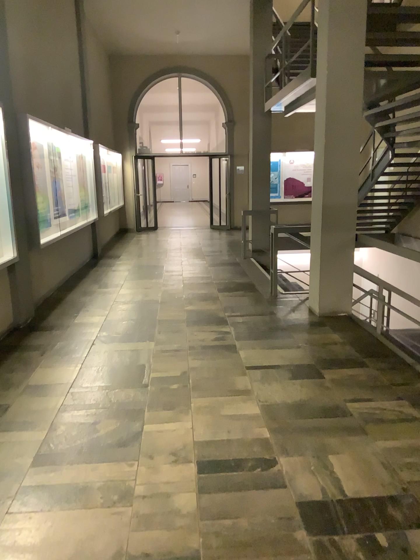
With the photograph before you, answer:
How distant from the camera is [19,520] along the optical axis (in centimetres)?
208

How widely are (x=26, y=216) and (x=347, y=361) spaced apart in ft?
11.1

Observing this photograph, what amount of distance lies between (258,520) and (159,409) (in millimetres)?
1171

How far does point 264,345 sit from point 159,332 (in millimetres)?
1070

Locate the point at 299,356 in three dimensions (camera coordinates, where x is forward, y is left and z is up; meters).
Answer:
(3.94, -0.77, -0.70)

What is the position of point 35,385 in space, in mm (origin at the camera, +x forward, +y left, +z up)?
(3463, 1301, -830)

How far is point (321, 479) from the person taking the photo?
2.32m

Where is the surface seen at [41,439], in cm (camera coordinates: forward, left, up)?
(273, 99, -98)

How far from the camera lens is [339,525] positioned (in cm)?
201

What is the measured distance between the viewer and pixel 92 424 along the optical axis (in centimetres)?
288

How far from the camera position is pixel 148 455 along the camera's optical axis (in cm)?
256

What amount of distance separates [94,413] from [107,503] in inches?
35.1

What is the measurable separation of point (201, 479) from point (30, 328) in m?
3.08

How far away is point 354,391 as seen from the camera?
3.28 meters

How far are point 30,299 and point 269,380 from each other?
273 cm

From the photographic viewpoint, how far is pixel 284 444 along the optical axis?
2.64m

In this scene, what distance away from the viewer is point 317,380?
11.4ft

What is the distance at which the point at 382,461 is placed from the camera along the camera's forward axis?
2461 mm
